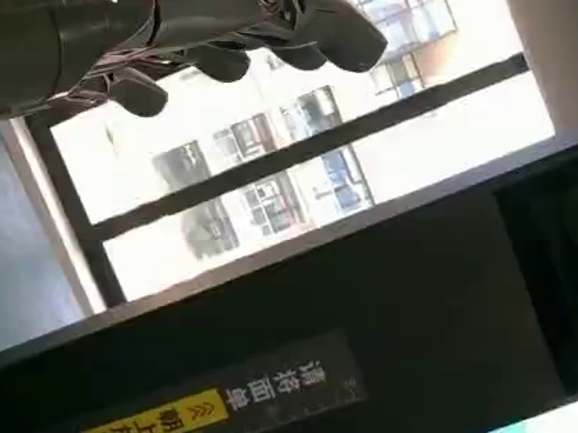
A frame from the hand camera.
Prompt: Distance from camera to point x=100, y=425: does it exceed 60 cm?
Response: no

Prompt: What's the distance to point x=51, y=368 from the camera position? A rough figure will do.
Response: 36 cm

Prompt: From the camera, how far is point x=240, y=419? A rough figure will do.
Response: 37 cm

